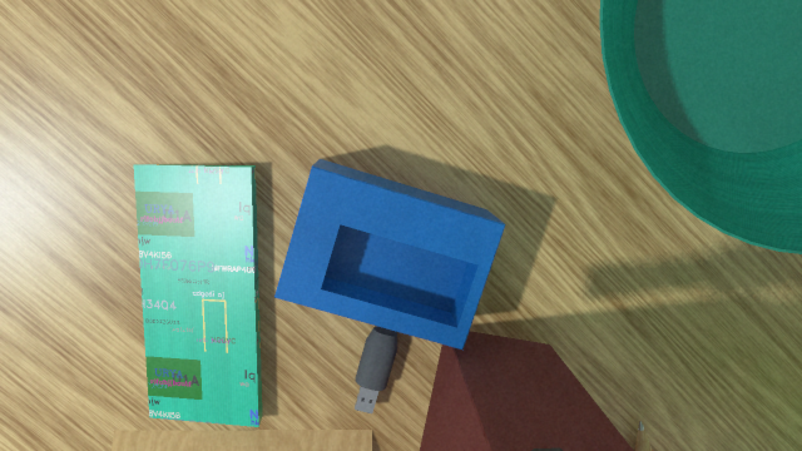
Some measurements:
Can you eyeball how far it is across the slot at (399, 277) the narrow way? 2.6 cm
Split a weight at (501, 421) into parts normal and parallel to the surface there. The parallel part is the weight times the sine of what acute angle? 90°
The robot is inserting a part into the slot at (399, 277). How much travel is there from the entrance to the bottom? 1.9 cm
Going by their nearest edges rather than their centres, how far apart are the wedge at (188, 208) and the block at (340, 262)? 1.2 cm
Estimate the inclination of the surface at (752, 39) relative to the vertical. 90°
